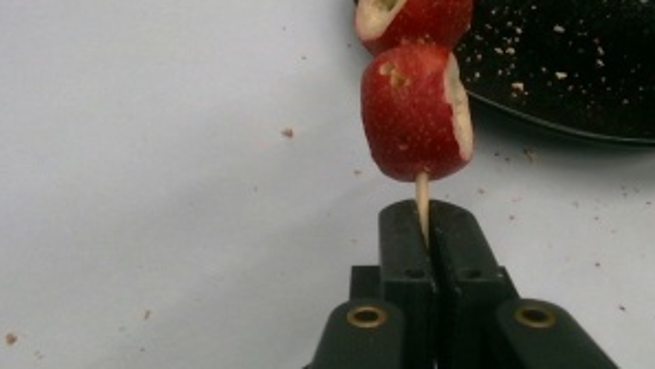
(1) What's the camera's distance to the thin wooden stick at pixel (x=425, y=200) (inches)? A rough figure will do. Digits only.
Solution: 4
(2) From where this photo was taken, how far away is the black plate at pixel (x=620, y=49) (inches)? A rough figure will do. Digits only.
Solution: 9
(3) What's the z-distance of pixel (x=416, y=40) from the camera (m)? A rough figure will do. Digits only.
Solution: 0.09
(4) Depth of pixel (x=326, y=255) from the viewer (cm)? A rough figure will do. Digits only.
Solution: 16
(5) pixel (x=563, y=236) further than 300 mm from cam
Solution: no
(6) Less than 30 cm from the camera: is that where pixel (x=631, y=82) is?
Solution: yes
